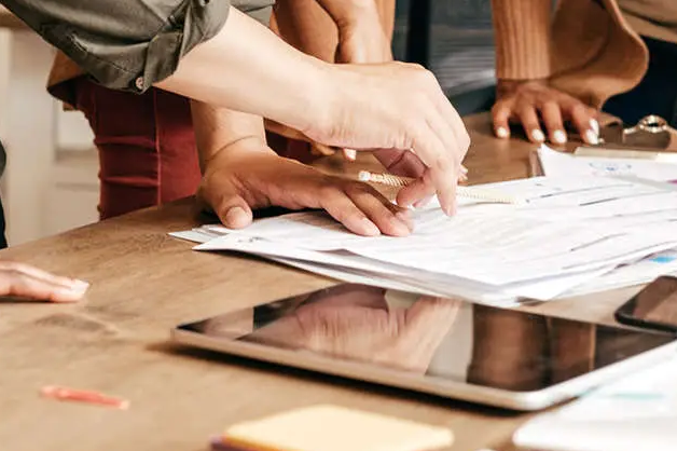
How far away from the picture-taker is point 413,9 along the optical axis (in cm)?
316

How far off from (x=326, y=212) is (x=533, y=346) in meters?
0.44

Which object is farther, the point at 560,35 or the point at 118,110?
the point at 560,35

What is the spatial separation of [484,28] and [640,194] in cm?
210

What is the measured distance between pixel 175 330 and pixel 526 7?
1.20 metres

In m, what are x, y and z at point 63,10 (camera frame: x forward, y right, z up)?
(0.94, -0.18, 0.14)

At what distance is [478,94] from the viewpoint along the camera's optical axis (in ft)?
11.0

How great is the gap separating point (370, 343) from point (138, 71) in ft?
0.95

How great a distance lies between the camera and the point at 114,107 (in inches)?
60.6

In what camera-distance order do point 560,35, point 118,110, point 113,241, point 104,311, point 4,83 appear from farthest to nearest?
point 4,83 > point 560,35 > point 118,110 > point 113,241 > point 104,311

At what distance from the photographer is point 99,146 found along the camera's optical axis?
1.56 m

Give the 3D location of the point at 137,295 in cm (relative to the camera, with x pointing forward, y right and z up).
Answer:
(93, -13, -5)

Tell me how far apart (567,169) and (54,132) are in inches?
92.9

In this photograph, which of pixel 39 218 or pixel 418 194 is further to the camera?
pixel 39 218

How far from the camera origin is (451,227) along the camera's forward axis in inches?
44.6

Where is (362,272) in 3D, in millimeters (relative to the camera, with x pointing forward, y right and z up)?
(1003, 17, -33)

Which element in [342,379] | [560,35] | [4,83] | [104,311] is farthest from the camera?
[4,83]

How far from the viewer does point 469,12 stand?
3287 millimetres

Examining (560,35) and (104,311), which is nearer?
(104,311)

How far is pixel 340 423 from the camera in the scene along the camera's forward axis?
628 millimetres

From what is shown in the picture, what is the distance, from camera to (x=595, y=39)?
6.31 ft

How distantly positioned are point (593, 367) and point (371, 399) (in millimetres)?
115

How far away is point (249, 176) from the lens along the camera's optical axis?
3.97 feet
